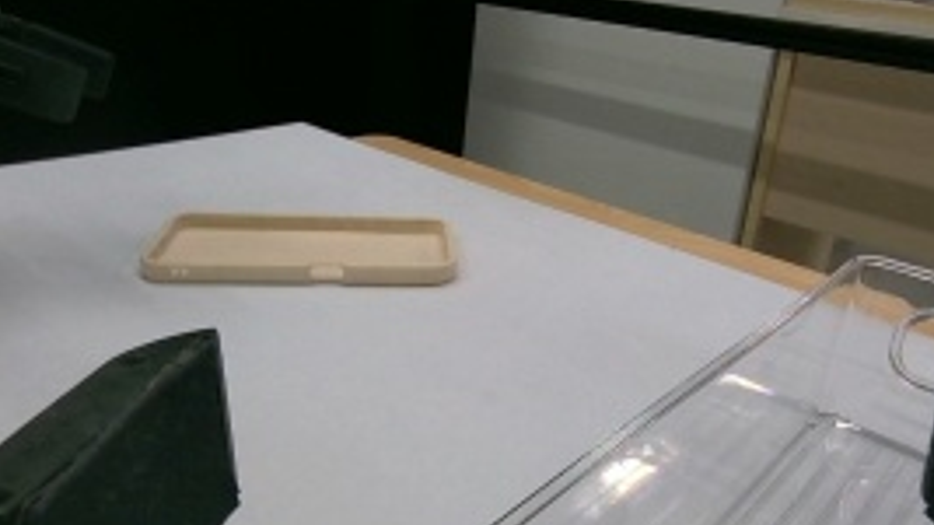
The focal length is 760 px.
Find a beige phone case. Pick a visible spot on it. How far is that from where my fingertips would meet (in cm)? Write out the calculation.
Where the fingertips would meet: pixel (568, 355), depth ≈ 11.2 cm
Beige phone case: pixel (355, 250), depth ≈ 45.5 cm
Forward = object depth - fingertip depth = 45.5 - 11.2 = 34.3 cm
Right of the fingertips ≈ -10.1 cm
Down from the fingertips ≈ -4.2 cm
Distance = √(forward² + right² + down²) = √(34.3² + (-10.1)² + (-4.2)²) = 36.0 cm
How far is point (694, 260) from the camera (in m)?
0.477
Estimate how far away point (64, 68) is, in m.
0.297
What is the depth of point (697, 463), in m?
0.223
